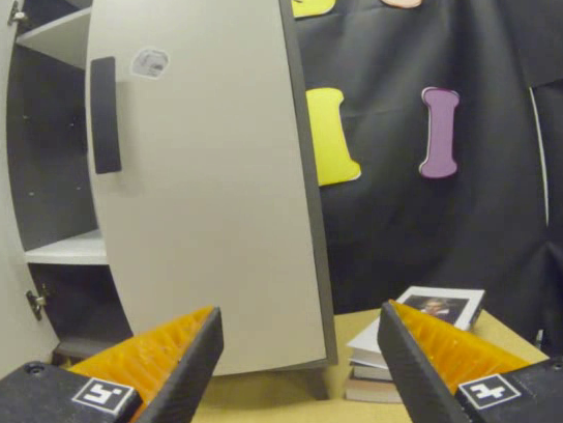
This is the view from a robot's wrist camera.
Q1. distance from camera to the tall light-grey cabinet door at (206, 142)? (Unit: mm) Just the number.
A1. 341

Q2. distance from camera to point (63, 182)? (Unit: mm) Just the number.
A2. 595

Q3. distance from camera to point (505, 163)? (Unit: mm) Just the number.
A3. 773

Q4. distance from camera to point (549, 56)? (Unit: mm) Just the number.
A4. 585

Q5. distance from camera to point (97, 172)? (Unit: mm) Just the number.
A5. 315

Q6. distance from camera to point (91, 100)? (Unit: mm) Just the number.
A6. 300

